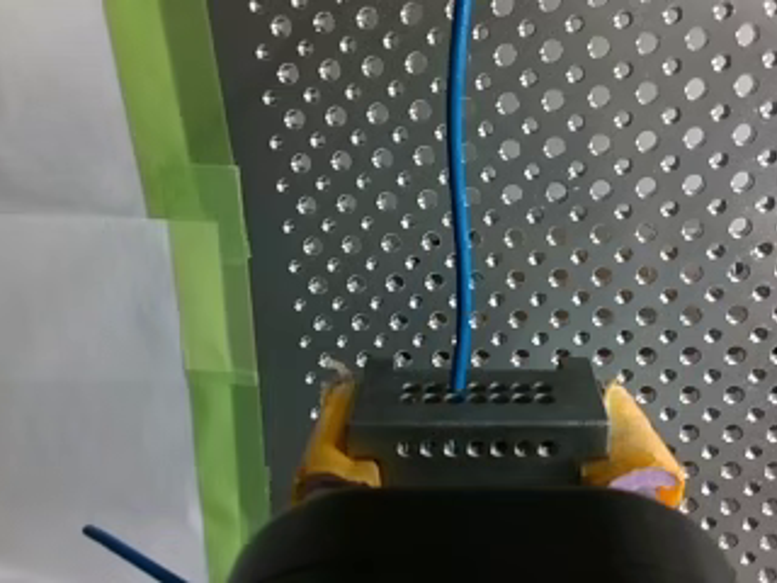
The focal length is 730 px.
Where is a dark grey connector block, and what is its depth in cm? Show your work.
Pixel: (479, 406)
Opposite edges: (350, 421), (605, 421)
Apparent size = 605 - 350 = 255 px
Physical size ≈ 4.1 cm
Depth = focal length · physical size / apparent size = 730 · 4.1 / 255 = 11.7 cm
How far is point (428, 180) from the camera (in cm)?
34.0
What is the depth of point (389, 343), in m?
0.369
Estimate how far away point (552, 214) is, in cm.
33.7
